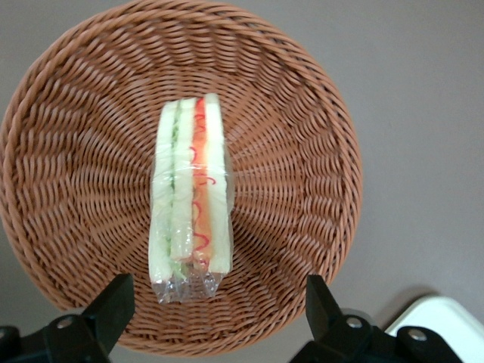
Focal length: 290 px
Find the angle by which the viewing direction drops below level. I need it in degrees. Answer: 82
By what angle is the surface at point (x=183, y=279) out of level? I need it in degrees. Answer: 14
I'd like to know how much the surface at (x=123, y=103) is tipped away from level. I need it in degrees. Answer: 7
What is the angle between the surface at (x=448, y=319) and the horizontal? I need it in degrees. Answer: 1
